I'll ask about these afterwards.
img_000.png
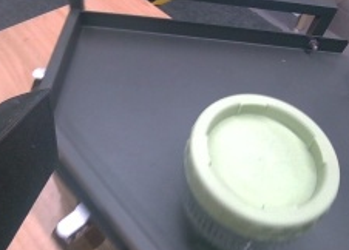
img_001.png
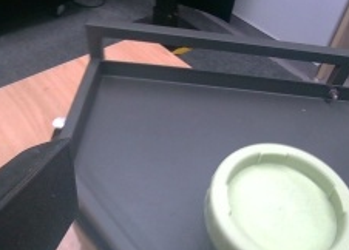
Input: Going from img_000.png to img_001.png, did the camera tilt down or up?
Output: up
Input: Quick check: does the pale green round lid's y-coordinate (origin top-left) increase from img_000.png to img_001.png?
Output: yes
